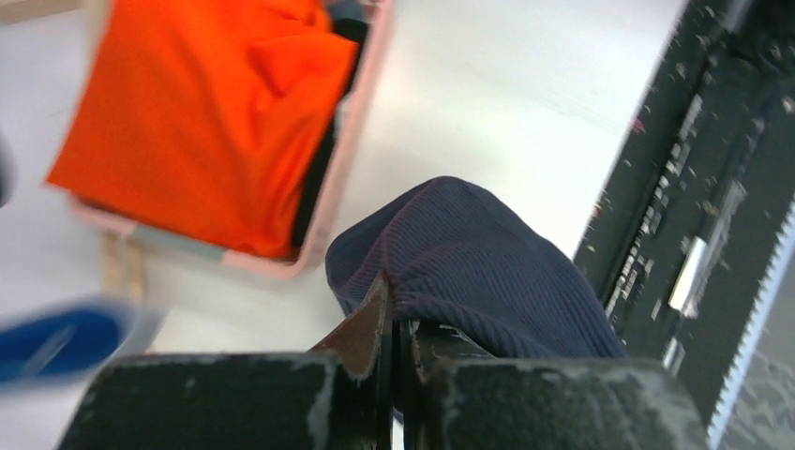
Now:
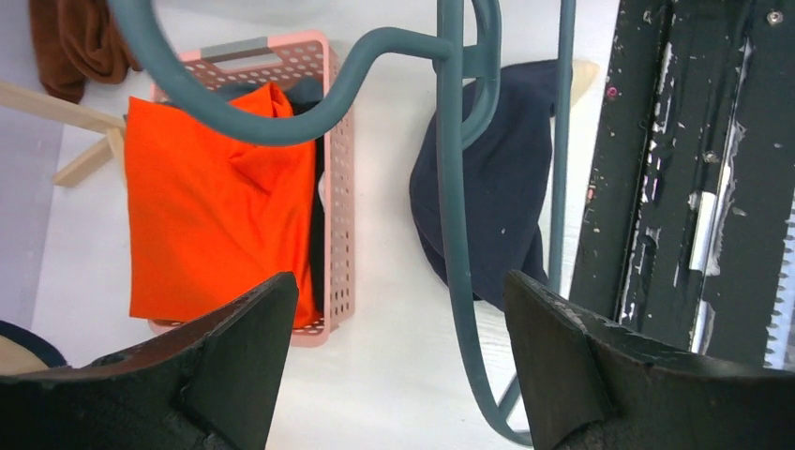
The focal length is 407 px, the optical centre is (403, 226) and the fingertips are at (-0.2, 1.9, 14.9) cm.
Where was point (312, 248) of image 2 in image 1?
[310, 171]
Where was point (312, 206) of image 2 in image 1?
[326, 125]
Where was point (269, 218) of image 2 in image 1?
[273, 120]
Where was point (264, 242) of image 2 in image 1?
[260, 143]
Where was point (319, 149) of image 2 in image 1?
[355, 67]
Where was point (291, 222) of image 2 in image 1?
[298, 132]
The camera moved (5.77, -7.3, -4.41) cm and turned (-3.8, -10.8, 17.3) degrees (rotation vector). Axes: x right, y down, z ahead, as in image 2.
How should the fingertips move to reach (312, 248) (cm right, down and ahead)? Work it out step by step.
Same point in image 1: (310, 171)
Lens distortion: small
Corrected for the turn = (310, 171) rotated by (3.8, 10.8, -17.3) degrees = (371, 164)
Shift in y = 164 - 248 = -84 px
Pixels from centre = 164 - 226 = -62 px
Depth = (focal length · move down - pixels from centre · move ahead) / shift = (407 · (-7.3) - (-62) · (-4.41)) / (-84) = (-2971.1 - 273.42) / (-84) = -3244.52 / (-84) = 38.6 cm
Right of the camera = (x - centre x) · depth / focal length = (312 - 403) · 38.6 / 407 = -8.6 cm
Down from the camera = (y - centre y) · depth / focal length = (248 - 226) · 38.6 / 407 = 2.1 cm
From the fingertips = (right, down, depth) - fingertips = (-8.6, 2.1, 38.6) - (-0.2, 1.9, 14.9) = (-8.4, 0.2, 23.7) cm
Between the fingers? no
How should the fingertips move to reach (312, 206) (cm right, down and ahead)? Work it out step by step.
Same point in image 1: (326, 125)
Lens distortion: small
Corrected for the turn = (326, 125) rotated by (3.8, 10.8, -17.3) degrees = (372, 115)
Shift in y = 115 - 206 = -91 px
Pixels from centre = 115 - 226 = -111 px
Depth = (focal length · move down - pixels from centre · move ahead) / shift = (407 · (-7.3) - (-111) · (-4.41)) / (-91) = (-2971.1 - 489.51) / (-91) = -3460.61 / (-91) = 38.0 cm
Right of the camera = (x - centre x) · depth / focal length = (312 - 403) · 38.0 / 407 = -8.5 cm
Down from the camera = (y - centre y) · depth / focal length = (206 - 226) · 38.0 / 407 = -1.9 cm
From the fingertips = (right, down, depth) - fingertips = (-8.5, -1.9, 38.0) - (-0.2, 1.9, 14.9) = (-8.3, -3.8, 23.1) cm
Between the fingers? no
